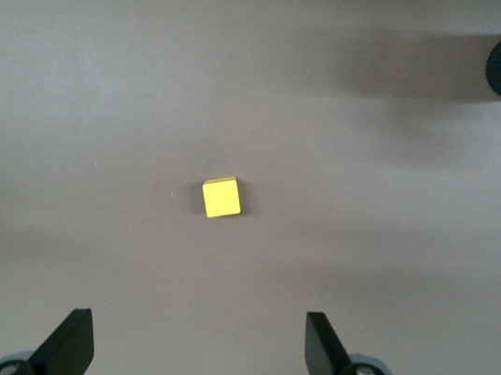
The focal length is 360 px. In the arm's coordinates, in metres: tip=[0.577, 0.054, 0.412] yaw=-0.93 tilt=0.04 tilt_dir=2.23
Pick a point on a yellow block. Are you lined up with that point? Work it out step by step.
Yellow block: pixel (220, 192)
Going straight down, the gripper lands at: (227, 201)
Error right in the image ~ -0.009 m
Error up in the image ~ 0.013 m
Image right, in the arm's axes = (cos(yaw), sin(yaw)) = (cos(-0.93), sin(-0.93)) = (0.598, -0.802)
Image up, in the arm's axes = (-sin(yaw), cos(yaw)) = (0.802, 0.598)
Move = error right * image right + error up * image up = -0.009 * (0.598, -0.802) + 0.013 * (0.802, 0.598) = (0.005, 0.015) m
Goal = tip + move = (0.577, 0.054) + (0.005, 0.015) = (0.582, 0.069) m
Distance to move = sqrt(0.005**2 + 0.015**2) = 0.016 m
Lined up (within 0.02 m)? 0.016 < 0.02, so yes
